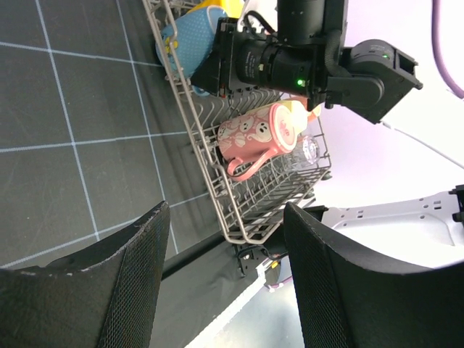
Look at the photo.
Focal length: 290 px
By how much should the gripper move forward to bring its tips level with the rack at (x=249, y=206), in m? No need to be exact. 0.23 m
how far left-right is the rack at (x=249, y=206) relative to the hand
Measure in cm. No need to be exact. right 4 cm
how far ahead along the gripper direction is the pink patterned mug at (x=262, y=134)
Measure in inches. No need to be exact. 10 in
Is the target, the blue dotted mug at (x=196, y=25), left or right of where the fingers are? left
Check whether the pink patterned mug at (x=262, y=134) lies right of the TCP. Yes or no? yes
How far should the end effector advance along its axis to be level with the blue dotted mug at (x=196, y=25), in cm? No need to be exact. 32 cm
